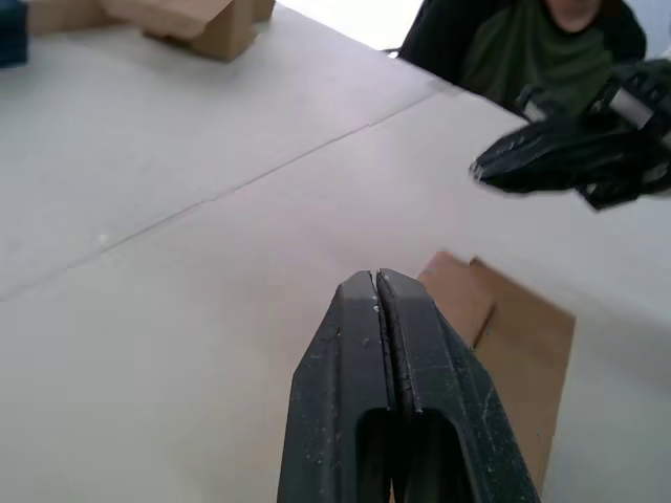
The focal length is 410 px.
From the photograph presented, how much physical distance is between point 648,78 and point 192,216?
10.46 inches

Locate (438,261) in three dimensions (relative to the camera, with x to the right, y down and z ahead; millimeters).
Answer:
(50, 5, 203)

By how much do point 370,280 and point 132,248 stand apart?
215 millimetres

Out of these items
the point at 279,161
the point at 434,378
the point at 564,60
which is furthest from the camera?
the point at 564,60

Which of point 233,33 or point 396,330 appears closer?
point 396,330

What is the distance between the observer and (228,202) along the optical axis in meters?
0.312

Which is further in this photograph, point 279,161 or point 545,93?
point 279,161

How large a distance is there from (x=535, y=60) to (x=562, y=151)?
822 mm

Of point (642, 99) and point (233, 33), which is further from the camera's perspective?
point (233, 33)

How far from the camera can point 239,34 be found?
1.547 ft

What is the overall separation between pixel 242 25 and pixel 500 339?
17.95 inches

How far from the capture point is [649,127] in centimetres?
17.4

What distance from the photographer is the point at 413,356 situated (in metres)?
0.063

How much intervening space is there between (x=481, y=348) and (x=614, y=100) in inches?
4.86

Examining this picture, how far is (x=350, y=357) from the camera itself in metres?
0.062

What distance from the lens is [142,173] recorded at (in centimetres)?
31.5

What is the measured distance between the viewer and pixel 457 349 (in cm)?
6.8

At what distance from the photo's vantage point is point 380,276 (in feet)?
0.284

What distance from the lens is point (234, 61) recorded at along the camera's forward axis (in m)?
0.498

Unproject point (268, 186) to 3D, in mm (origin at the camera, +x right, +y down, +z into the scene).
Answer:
(-55, -54, 341)

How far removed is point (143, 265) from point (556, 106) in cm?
24.8

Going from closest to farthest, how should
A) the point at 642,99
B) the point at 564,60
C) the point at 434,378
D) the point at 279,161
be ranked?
the point at 434,378 → the point at 642,99 → the point at 279,161 → the point at 564,60

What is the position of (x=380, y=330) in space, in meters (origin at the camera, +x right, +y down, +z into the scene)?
(0.007, 0.013, 0.069)
